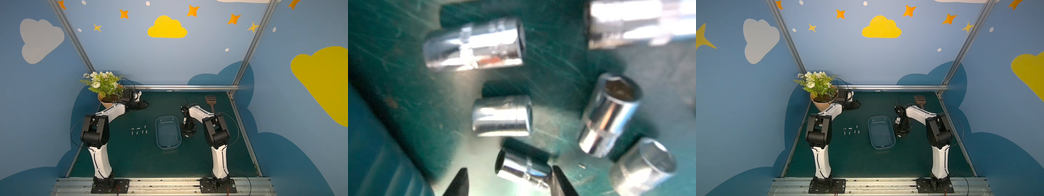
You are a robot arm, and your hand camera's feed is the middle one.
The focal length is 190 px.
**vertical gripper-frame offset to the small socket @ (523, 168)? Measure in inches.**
0.6 inches up

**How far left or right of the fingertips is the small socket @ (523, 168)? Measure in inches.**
0.3 inches to the right

